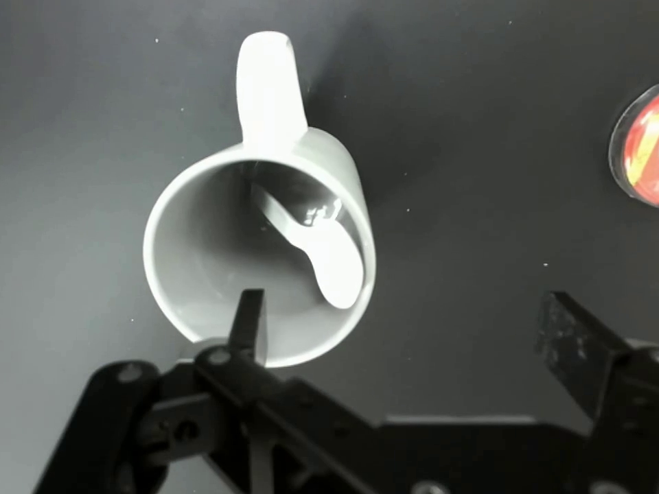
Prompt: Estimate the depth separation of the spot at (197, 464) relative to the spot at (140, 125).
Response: Around 9.3 centimetres.

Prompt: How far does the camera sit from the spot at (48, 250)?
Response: Around 32.9 centimetres.

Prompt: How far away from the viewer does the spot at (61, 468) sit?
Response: Around 8.0 centimetres.

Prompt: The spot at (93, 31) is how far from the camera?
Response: Around 27.7 centimetres.

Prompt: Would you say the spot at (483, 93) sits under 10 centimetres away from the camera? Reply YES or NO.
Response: NO.

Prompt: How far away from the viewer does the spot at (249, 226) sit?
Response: Around 28.7 centimetres.

